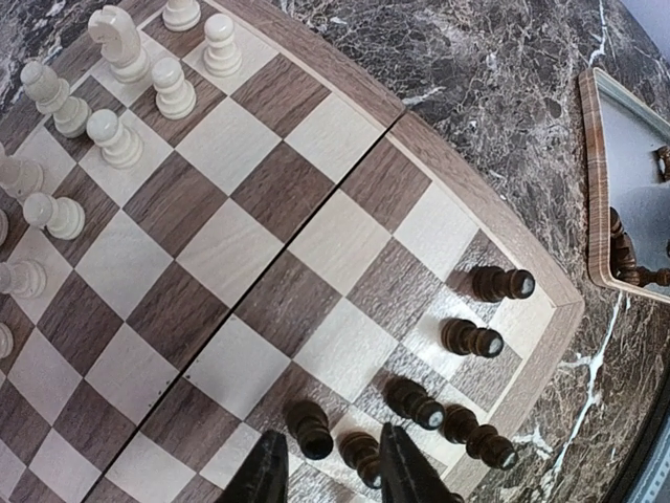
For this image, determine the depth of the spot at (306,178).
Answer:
135 mm
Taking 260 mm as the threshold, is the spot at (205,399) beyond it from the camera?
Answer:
No
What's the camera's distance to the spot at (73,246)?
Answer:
116 mm
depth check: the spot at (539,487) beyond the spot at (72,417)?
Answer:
Yes
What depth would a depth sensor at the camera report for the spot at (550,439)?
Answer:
178 mm
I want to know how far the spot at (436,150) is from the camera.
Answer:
147 mm
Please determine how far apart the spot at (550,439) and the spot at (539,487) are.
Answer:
37 mm
